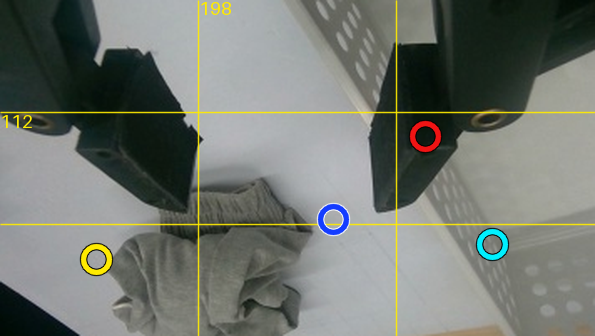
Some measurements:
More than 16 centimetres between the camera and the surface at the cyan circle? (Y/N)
Y
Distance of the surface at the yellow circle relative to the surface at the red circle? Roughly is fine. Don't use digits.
Forty-six centimetres
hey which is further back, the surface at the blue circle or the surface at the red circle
The surface at the blue circle
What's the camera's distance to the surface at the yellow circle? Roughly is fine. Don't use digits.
Forty-three centimetres
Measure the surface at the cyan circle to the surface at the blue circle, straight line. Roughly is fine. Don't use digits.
Twelve centimetres
